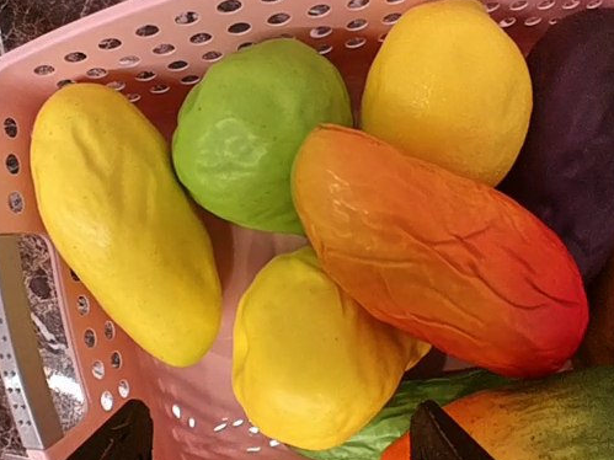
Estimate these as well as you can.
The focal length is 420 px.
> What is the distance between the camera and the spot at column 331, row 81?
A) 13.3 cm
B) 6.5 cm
A)
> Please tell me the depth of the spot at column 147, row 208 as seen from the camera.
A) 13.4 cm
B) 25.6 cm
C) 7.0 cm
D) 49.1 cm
A)
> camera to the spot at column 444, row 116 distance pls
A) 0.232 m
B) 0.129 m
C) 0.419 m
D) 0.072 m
B)
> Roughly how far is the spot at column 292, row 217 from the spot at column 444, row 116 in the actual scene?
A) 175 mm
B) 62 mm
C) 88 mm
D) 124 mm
B)
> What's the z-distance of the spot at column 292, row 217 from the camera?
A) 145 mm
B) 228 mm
A)
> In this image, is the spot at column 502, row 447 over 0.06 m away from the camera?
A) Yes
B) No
A)
